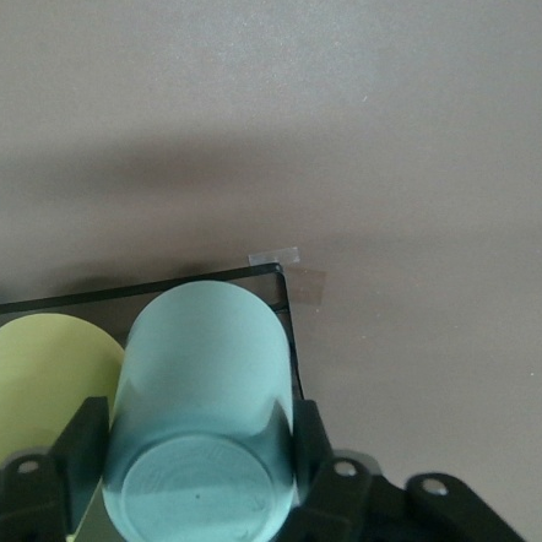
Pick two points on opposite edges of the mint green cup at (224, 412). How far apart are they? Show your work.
Physical size ≈ 5.6 cm
Opposite edges: (114, 412), (293, 412)
Size in pixels = 293 - 114 = 179 px
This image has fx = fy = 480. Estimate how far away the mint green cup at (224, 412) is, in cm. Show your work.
Depth = focal length × physical size / size in pixels = 480 × 5.6 / 179 = 15.0 cm
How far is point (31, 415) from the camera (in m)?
0.17
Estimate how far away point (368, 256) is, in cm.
29.0
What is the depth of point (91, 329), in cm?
21.1
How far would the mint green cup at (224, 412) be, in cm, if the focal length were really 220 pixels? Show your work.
Depth = focal length × physical size / size in pixels = 220 × 5.6 / 179 = 6.9 cm
